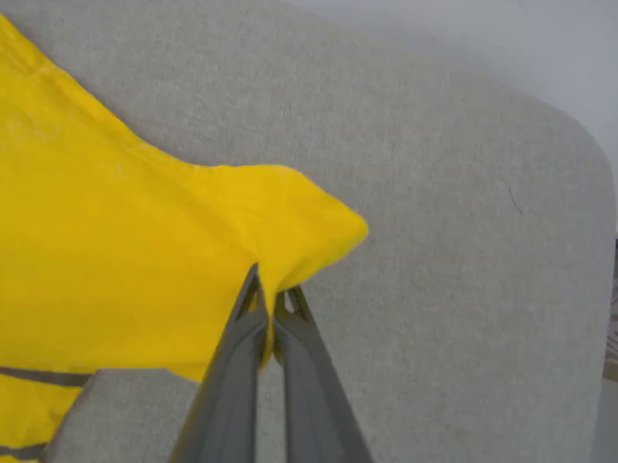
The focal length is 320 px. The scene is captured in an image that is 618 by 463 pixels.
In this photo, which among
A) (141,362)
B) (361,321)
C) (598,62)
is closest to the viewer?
(141,362)

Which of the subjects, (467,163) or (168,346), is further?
(467,163)

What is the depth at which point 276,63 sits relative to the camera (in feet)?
0.775

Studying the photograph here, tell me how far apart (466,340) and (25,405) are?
0.910 feet

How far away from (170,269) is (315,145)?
130 mm

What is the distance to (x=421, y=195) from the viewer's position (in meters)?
0.248

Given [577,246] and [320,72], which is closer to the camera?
[320,72]

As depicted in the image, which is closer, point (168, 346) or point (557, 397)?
point (168, 346)

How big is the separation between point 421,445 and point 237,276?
16.6 centimetres

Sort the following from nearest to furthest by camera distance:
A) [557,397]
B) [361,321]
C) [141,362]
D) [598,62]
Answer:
[141,362]
[361,321]
[557,397]
[598,62]

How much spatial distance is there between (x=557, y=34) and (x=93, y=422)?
50.2 cm

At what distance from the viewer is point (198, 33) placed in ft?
0.735

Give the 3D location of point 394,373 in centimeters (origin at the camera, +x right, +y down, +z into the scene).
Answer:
(5.6, 9.4, 21.6)

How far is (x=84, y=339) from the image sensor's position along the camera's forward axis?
16.1 centimetres

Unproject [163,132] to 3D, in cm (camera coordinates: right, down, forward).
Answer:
(-9.5, -6.5, 19.8)

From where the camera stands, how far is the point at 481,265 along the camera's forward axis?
0.253 meters

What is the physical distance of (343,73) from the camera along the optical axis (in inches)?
9.93

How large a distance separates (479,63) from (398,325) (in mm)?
333

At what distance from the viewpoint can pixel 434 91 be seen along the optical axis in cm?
27.8

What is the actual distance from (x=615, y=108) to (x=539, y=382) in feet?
1.198

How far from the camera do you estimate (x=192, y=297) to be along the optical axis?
6.97 inches

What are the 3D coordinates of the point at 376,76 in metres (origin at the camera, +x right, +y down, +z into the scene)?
(0.054, -0.125, 0.262)

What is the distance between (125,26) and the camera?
20.9 centimetres
